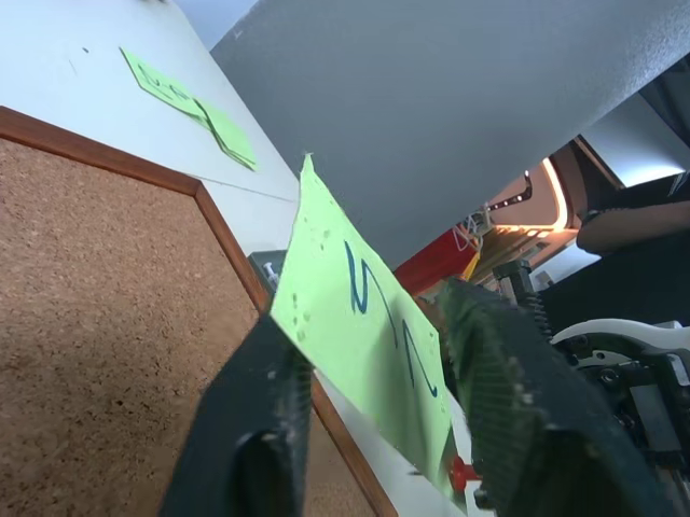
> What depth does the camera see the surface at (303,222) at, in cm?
Approximately 7.8 centimeters.
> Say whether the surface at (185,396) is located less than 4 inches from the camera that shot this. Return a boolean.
False
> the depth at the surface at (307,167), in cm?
Approximately 9.3 centimeters.
